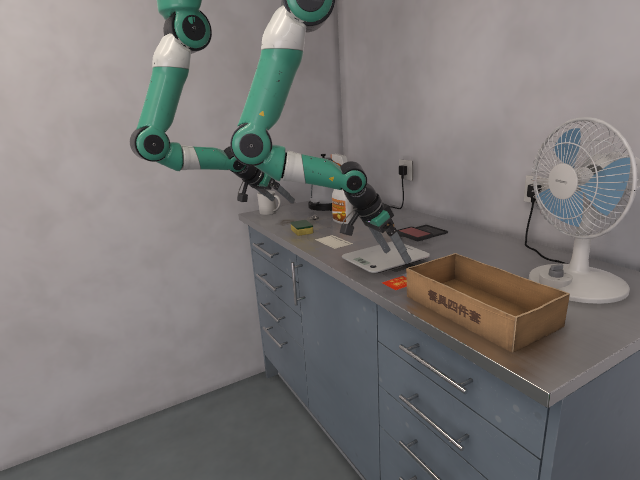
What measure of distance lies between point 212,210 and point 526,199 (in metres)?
1.289

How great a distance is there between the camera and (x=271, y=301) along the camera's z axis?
187.8 cm

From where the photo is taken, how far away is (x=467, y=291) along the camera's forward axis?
3.312 feet

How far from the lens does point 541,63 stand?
118.2 cm

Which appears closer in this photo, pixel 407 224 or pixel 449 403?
pixel 449 403

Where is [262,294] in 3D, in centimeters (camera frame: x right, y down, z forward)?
(-27.4, 26.0, 197.2)

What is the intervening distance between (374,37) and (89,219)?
140.4cm

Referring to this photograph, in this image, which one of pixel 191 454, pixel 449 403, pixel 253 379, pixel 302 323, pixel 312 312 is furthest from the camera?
pixel 253 379

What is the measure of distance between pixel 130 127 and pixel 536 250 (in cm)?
153.8

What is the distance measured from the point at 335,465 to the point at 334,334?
0.638 m

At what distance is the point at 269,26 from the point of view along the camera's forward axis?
815mm

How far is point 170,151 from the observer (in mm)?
1079

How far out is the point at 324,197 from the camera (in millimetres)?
1850

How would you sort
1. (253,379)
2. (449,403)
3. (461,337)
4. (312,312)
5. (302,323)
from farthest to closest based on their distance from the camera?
(253,379)
(302,323)
(312,312)
(449,403)
(461,337)

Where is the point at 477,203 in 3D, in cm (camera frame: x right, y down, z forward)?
(56.4, -13.1, 148.1)

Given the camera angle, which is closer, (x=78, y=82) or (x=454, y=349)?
(x=454, y=349)

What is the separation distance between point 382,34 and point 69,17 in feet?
3.874

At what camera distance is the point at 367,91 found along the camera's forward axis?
189.1 centimetres

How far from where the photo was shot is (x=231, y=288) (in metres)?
2.041

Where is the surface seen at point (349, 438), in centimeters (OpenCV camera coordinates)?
(10.4, 69.7, 145.3)

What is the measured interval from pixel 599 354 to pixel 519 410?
0.176 meters

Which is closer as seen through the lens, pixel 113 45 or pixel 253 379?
pixel 113 45

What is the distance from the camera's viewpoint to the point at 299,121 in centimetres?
200.3
